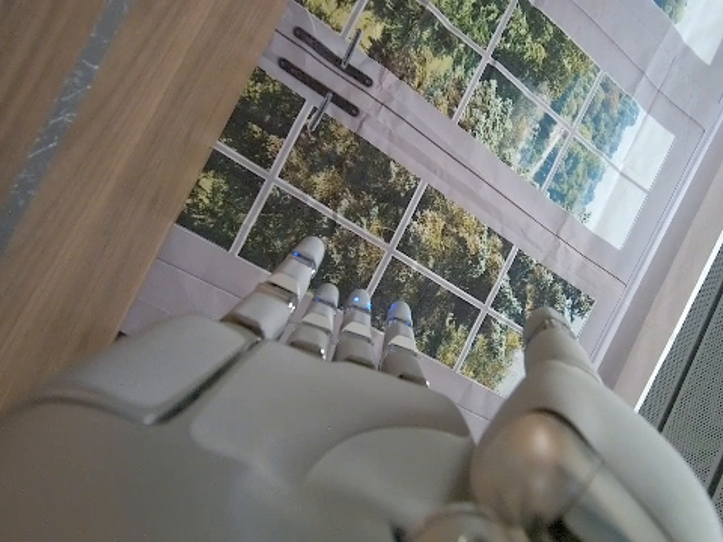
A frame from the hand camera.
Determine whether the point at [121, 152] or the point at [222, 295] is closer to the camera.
The point at [121, 152].
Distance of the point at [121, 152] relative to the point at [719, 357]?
159.4 centimeters.
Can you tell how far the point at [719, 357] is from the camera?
96.3 centimeters.
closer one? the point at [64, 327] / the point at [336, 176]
The point at [64, 327].
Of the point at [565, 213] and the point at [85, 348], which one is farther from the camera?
The point at [565, 213].
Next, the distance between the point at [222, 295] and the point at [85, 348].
15.0 centimeters.
